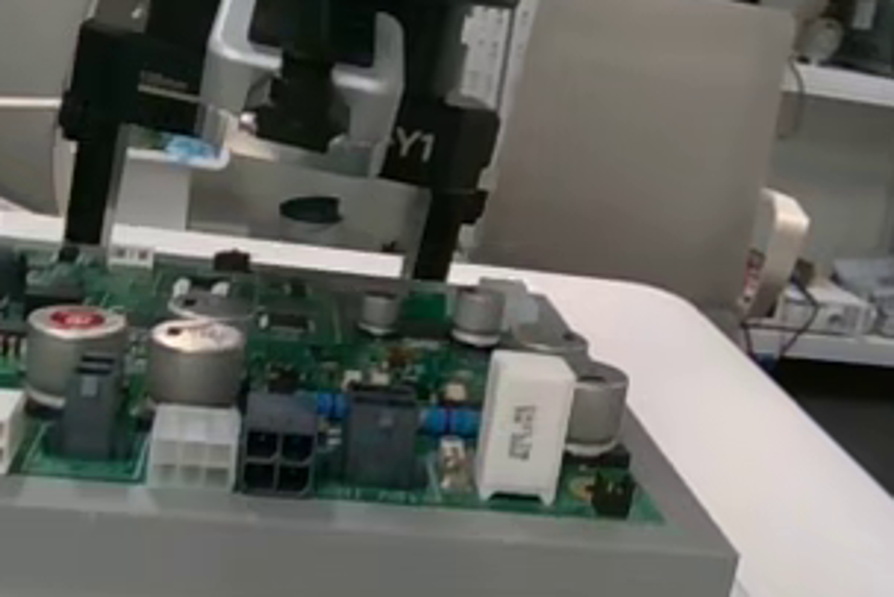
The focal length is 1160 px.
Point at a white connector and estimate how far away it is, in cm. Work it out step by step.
Pixel: (180, 448)
Endpoints: (151, 448), (236, 448)
Apparent span = 236 − 151 = 85 px
Physical span ≈ 1.4 cm
Depth = focal length × physical span ÷ apparent span = 1160 × 1.4 ÷ 85 = 19.1 cm
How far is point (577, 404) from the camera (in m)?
0.226
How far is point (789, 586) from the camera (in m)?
0.520
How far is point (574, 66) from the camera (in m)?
1.899
